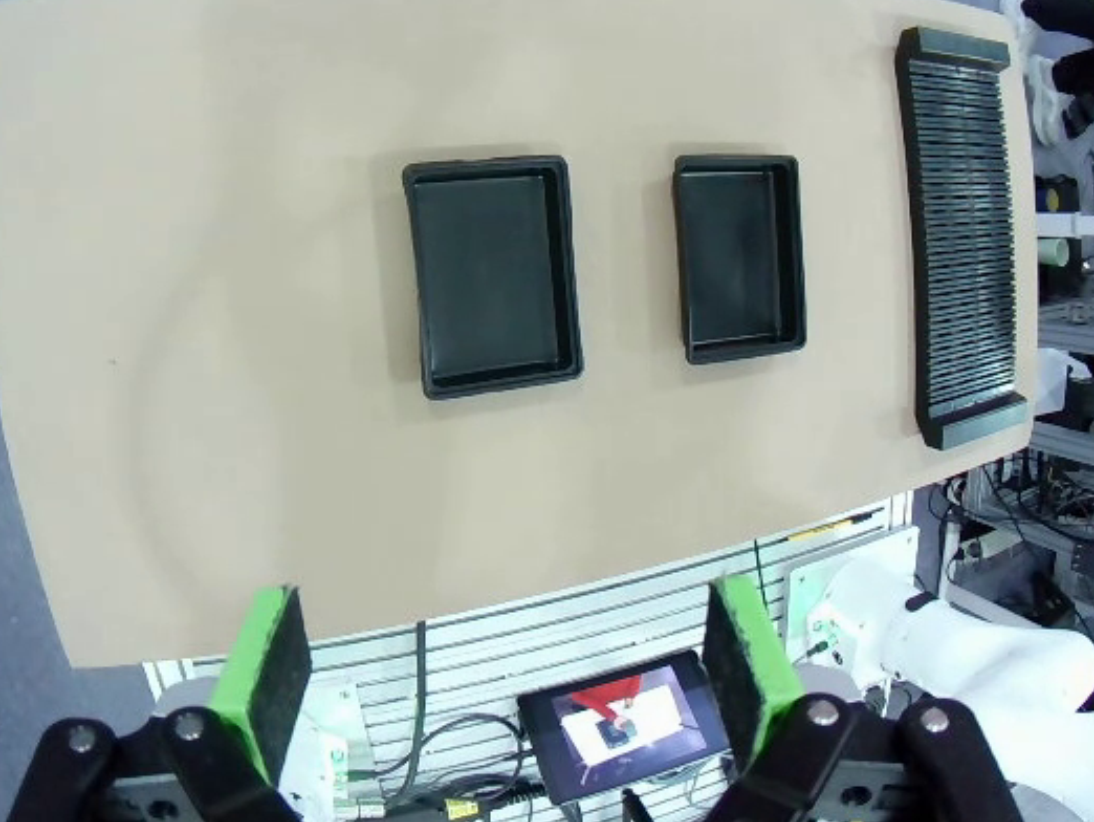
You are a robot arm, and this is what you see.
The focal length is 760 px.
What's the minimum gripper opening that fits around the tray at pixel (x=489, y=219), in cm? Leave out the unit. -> 13.3
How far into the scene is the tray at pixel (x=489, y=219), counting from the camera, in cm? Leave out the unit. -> 63.0
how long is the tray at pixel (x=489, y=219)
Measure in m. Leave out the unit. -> 0.189
